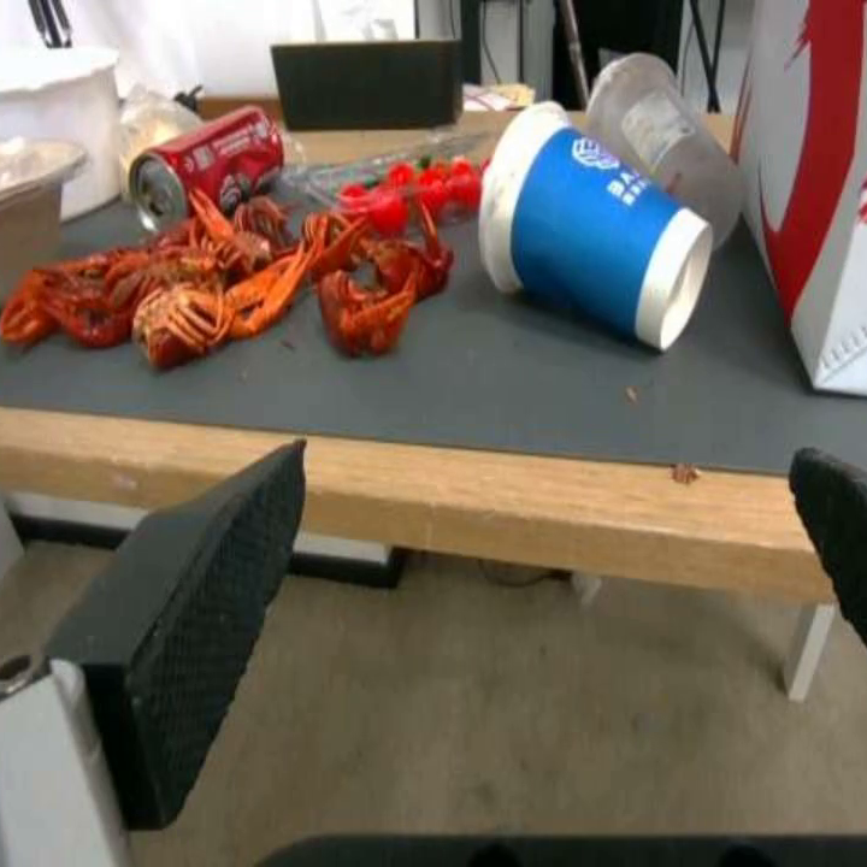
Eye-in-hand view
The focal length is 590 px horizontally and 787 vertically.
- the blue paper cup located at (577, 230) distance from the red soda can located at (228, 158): 344 millimeters
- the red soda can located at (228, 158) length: 141 millimeters
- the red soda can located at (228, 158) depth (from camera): 503 millimeters
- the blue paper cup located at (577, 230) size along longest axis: 132 millimeters
